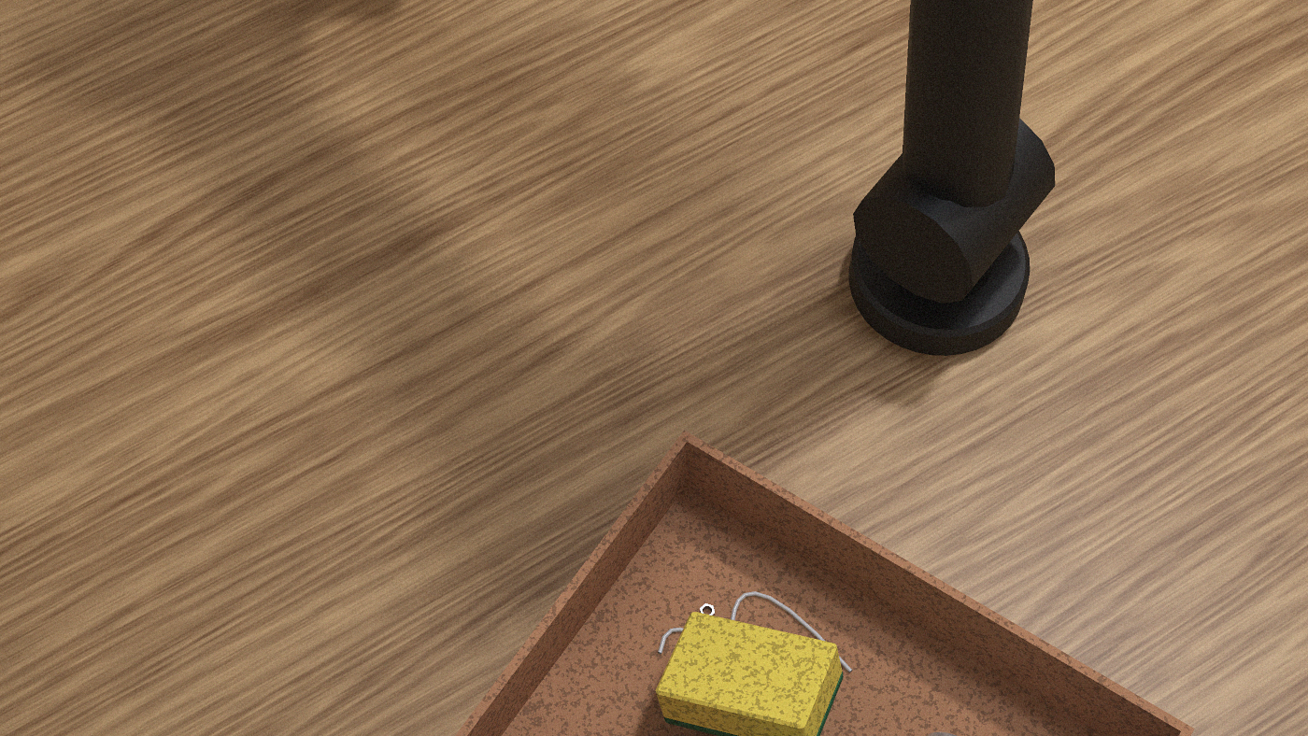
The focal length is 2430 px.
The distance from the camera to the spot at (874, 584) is 1.70 m.
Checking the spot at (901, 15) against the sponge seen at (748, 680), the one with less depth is the sponge seen at (748, 680).
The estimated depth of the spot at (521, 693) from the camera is 1.65 m.
